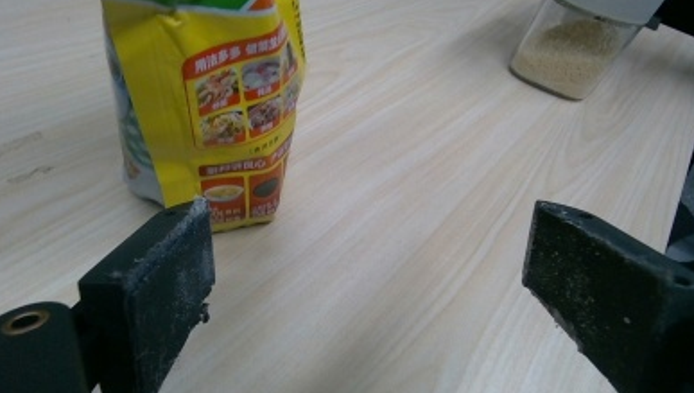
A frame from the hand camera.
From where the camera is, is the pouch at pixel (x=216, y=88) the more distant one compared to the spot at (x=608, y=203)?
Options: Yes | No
No
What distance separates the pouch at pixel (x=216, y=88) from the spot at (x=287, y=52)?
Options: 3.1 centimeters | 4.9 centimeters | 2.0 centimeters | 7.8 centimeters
3.1 centimeters
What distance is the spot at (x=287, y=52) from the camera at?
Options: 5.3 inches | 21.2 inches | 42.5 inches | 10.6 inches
5.3 inches
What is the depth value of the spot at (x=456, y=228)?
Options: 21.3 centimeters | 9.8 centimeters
21.3 centimeters
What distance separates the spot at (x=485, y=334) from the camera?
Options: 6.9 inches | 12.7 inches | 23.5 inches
6.9 inches
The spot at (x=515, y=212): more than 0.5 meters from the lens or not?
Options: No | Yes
No
